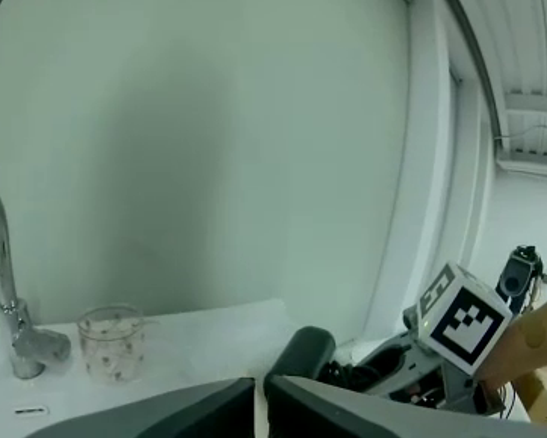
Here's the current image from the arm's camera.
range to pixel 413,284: 111.3 cm.
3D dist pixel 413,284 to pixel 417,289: 10.4 cm.
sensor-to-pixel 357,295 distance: 108.0 cm.
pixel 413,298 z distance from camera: 115.5 cm.
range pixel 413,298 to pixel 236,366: 121.0 cm.
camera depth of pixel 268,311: 50.7 cm.
